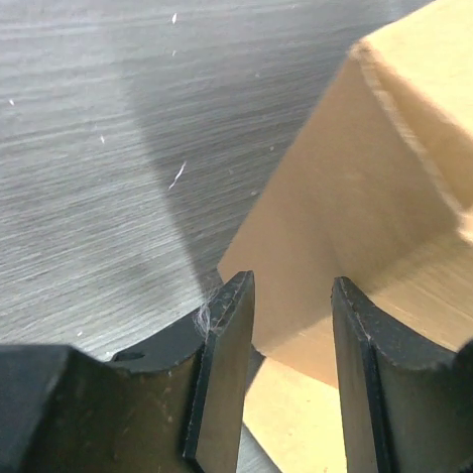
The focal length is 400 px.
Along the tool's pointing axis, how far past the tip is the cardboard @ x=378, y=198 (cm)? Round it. 1 cm
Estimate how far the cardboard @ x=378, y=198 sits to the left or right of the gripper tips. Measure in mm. 30 mm right
